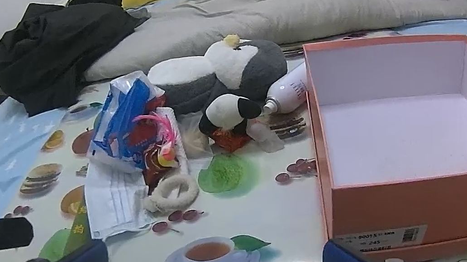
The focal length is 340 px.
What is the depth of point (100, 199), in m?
0.459
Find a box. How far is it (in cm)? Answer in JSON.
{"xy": [440, 156], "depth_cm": 40.1}
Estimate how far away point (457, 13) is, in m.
0.757
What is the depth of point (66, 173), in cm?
59.0
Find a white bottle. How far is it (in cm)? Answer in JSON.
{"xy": [287, 93], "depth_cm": 55.1}
